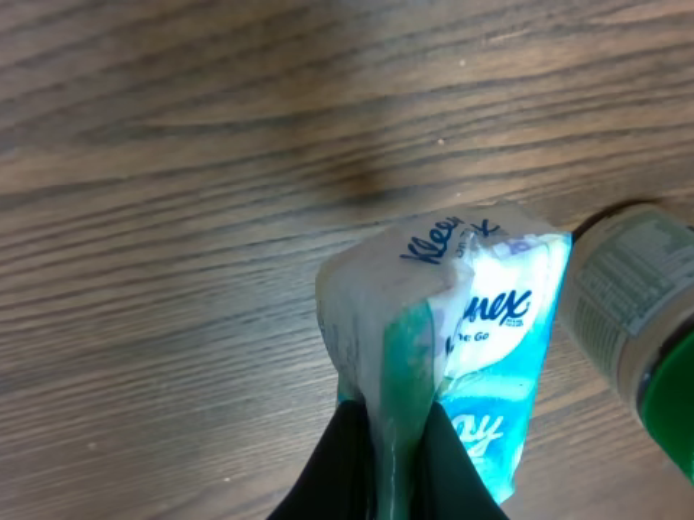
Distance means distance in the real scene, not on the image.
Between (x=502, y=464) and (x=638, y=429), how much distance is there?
0.194 m

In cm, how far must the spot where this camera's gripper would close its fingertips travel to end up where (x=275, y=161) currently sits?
9.0

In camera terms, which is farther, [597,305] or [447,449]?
[597,305]

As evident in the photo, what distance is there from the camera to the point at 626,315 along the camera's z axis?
0.142 m

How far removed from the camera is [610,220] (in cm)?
16.7

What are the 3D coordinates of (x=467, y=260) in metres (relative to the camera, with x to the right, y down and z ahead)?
(0.020, 0.000, 0.078)

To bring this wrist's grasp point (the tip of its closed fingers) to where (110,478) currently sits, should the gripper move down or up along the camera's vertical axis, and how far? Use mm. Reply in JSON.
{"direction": "down", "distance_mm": 62}

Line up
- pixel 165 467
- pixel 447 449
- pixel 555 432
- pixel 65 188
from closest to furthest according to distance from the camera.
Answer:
1. pixel 447 449
2. pixel 65 188
3. pixel 165 467
4. pixel 555 432

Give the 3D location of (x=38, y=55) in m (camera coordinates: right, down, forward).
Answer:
(-0.081, -0.054, 0.129)

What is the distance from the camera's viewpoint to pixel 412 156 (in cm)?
15.4

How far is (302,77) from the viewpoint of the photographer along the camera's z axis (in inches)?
5.45

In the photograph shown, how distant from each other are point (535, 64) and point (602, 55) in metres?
0.023

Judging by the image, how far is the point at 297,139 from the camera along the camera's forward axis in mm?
147

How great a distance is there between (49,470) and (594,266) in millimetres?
233

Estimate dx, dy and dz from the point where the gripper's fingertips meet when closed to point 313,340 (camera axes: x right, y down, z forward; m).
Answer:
(-0.020, -0.002, 0.093)

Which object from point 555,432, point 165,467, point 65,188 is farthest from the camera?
point 555,432

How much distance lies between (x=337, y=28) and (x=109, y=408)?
0.165 meters

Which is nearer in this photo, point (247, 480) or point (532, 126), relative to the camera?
point (532, 126)

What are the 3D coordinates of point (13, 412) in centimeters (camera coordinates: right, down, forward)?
(-12.6, 5.8, 18.8)

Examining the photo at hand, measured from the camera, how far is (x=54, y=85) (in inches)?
5.26

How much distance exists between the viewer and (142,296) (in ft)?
0.555

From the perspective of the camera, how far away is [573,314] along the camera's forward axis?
170mm

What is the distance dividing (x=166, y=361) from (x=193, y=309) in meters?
0.027

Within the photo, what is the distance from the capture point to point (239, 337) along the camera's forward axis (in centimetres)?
18.2

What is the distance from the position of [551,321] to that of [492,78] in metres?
0.087

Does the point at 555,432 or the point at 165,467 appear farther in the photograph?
the point at 555,432

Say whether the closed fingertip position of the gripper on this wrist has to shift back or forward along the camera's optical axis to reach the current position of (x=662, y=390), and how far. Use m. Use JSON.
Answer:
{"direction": "forward", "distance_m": 0.031}
